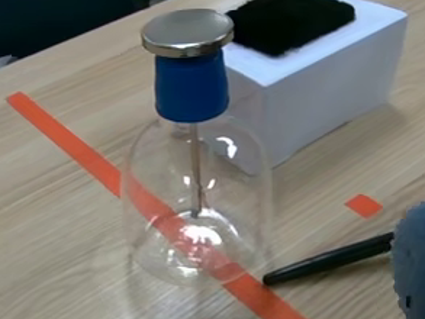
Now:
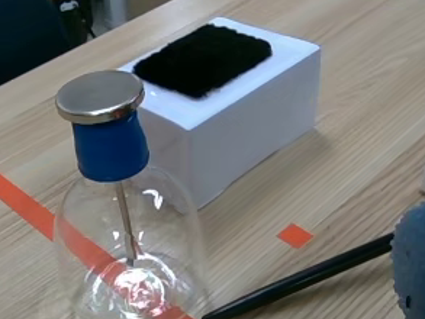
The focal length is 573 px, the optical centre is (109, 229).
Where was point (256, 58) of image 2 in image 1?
[338, 21]
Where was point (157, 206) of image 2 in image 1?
[230, 156]
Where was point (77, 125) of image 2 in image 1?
[161, 58]
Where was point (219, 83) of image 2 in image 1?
[299, 43]
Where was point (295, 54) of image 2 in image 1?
[379, 20]
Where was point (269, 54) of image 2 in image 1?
[352, 18]
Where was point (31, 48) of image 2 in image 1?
[96, 8]
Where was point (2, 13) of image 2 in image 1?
out of view
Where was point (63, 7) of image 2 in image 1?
out of view
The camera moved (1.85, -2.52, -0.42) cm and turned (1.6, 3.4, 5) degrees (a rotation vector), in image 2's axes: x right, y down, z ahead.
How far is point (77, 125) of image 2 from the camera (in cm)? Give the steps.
Match in image 1: (161, 58)
Lens distortion: small
With the camera's turn undone = (161, 58) rotated by (-1.6, -3.4, -5) degrees = (112, 73)
Parallax in y = 73 - 125 = -52 px
Pixels from centre = 73 - 229 = -156 px
Depth = (focal length * move down - pixels from centre * move ahead) / parallax = (573 * (-2.52) - (-156) * (-0.42)) / (-52) = (-1443.96 - 65.52) / (-52) = -1509.48 / (-52) = 29.0 cm
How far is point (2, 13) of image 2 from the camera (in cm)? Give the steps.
Match in image 1: out of view, so can't triangulate
Depth by eye: about 74.4 cm
